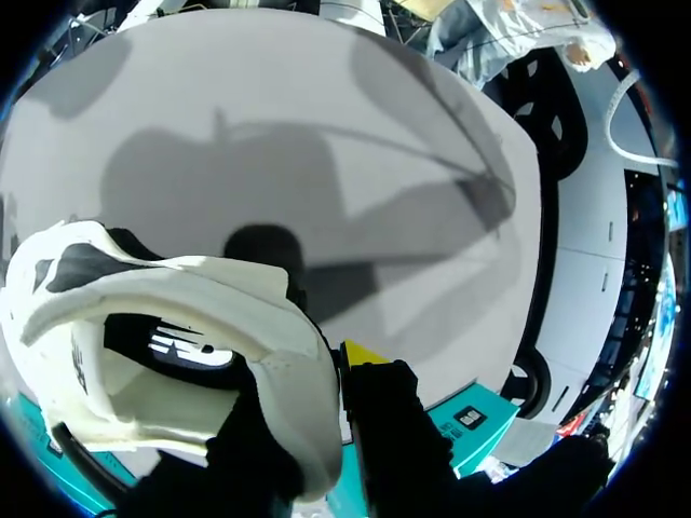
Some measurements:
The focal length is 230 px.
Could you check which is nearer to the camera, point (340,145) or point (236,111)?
point (236,111)
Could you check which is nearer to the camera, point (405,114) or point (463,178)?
point (405,114)
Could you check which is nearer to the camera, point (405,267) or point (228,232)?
point (228,232)
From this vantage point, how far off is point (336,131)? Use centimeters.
20.5 centimetres
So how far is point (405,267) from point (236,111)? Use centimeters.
24.6 centimetres
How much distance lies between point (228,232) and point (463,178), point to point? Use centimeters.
31.3 centimetres
